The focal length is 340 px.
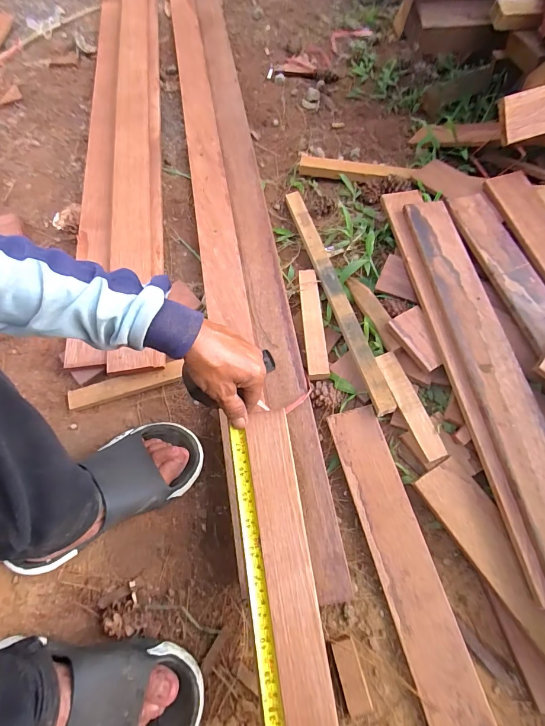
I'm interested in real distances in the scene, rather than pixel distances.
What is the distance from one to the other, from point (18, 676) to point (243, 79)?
44.58 inches

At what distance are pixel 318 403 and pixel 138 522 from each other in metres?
0.28

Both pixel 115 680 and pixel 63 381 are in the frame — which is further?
pixel 63 381

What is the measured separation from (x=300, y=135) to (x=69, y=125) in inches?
19.88

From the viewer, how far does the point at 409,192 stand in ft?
1.98

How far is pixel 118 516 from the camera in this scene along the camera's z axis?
0.42 m

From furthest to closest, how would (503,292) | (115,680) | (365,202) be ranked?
(365,202) → (503,292) → (115,680)

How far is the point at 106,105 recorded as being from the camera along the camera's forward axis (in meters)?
0.71

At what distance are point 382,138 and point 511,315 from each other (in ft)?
1.60

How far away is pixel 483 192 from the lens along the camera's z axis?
58.7cm

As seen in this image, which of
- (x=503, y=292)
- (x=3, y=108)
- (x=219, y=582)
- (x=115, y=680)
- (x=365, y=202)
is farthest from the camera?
(x=3, y=108)

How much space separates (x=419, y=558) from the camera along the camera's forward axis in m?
0.40

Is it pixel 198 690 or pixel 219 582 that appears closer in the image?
pixel 198 690

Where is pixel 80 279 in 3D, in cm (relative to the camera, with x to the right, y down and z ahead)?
(-16.0, -7.0, 28.7)

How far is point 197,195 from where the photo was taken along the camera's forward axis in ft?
2.06

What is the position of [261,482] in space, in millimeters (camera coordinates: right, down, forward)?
(-12, 126, 362)

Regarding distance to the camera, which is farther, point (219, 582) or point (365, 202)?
point (365, 202)

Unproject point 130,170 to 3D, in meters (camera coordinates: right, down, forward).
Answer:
(-0.263, -0.354, 0.634)

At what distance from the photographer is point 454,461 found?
1.420 feet

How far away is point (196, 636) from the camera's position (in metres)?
0.40

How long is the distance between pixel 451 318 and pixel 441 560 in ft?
1.02

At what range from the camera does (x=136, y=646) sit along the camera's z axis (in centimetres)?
37.9

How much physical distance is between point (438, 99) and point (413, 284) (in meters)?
0.55
